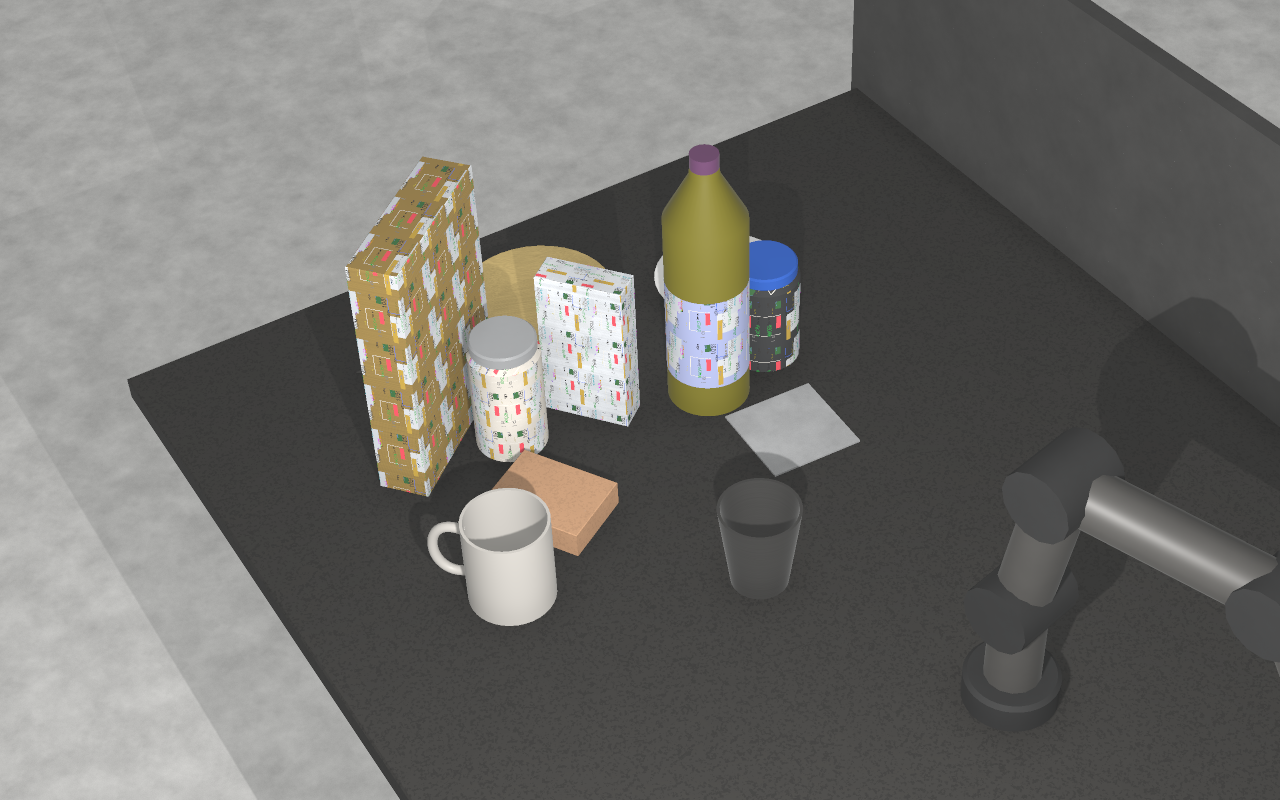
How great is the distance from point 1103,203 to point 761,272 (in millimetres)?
403

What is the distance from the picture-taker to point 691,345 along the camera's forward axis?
2.244 meters

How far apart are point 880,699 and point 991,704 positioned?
0.353 feet

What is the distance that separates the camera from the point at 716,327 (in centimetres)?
222.4

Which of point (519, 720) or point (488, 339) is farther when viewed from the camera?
point (488, 339)

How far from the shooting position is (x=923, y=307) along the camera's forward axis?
2425 millimetres

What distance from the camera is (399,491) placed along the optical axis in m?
2.241

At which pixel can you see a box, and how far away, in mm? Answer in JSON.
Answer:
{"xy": [419, 322], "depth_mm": 2113}

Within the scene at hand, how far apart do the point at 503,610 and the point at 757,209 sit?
69.7cm

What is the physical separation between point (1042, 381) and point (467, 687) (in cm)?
71.8

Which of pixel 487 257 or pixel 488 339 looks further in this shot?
pixel 487 257

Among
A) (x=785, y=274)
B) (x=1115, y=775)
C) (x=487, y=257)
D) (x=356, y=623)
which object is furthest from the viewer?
(x=487, y=257)

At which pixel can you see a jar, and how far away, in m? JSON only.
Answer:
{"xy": [773, 305], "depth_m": 2.284}

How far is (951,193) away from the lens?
2575mm

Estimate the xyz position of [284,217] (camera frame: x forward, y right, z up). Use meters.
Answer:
(3.714, -0.606, 0.311)

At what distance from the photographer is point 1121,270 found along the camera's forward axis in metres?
2.400

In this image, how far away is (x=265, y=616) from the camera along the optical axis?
3.043m

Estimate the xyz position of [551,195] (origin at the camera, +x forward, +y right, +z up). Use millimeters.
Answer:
(3732, -152, 351)

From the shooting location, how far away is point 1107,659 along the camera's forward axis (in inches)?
80.39
